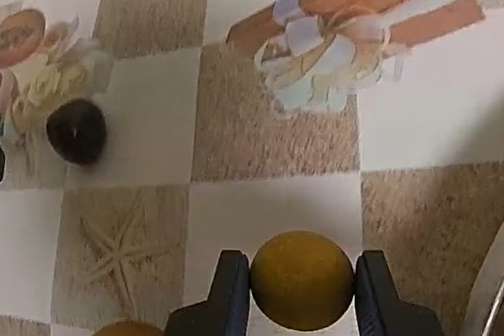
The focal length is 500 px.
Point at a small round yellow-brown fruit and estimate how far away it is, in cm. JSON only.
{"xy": [301, 280], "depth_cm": 11.6}
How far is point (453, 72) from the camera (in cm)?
17.7
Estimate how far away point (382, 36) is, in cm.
19.1
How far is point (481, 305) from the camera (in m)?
0.119
